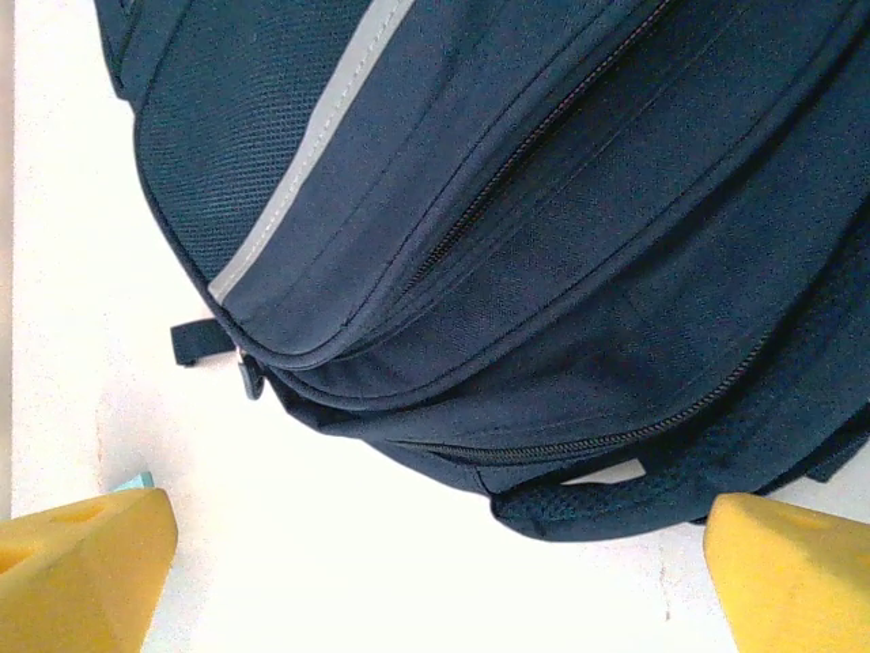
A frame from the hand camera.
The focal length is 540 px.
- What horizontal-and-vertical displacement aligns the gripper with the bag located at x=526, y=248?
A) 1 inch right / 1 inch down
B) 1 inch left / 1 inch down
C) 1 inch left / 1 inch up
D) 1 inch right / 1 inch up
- D) 1 inch right / 1 inch up
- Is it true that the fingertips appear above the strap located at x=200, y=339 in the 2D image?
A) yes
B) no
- B) no
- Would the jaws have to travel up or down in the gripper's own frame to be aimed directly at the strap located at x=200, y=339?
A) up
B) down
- B) down
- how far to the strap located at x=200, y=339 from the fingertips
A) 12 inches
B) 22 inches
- A) 12 inches
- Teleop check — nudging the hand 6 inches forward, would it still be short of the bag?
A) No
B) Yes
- A) No
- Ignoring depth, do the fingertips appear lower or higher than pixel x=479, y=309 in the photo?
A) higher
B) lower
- B) lower
